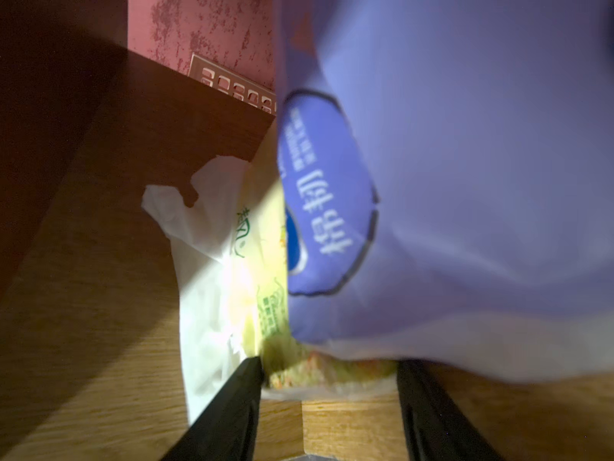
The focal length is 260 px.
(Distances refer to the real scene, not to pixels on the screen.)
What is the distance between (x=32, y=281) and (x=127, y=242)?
39 millimetres

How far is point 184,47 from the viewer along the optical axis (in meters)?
0.348

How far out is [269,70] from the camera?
1.233 feet

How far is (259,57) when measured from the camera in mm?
361

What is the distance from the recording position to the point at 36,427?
113mm

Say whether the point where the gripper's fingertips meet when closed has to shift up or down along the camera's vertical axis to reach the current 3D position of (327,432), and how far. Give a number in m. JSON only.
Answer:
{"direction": "down", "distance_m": 0.050}

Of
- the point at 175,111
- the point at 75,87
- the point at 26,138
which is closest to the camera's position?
the point at 26,138

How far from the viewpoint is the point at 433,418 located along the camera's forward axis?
0.066 meters

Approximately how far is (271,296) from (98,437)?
0.099 meters

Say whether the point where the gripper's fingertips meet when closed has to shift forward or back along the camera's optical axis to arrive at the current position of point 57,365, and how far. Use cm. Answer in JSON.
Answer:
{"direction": "forward", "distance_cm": 2.7}

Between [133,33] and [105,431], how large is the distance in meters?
0.397

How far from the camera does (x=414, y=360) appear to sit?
8.9 centimetres

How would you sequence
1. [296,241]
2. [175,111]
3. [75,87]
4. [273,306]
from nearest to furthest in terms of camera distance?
[296,241]
[273,306]
[75,87]
[175,111]

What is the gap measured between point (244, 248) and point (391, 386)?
7.8 cm

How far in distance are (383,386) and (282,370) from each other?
1.45 inches

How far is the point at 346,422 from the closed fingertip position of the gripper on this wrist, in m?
0.049

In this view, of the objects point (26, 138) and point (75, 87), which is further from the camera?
point (75, 87)

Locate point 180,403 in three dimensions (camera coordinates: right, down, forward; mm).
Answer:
(-63, 80, 135)

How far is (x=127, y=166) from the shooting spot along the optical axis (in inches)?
6.87

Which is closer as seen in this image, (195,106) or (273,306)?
(273,306)

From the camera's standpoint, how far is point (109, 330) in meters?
0.135

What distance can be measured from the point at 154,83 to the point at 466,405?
0.270 meters

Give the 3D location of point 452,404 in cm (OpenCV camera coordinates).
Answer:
(4.1, 4.5, 7.0)

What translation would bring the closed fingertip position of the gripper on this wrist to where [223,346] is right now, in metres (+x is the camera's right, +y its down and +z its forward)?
(-0.047, 0.001, 0.029)

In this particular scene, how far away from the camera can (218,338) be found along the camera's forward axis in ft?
0.418

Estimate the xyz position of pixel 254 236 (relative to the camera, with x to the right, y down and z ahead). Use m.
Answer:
(-0.022, 0.002, 0.112)

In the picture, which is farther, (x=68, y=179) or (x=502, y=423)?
(x=68, y=179)
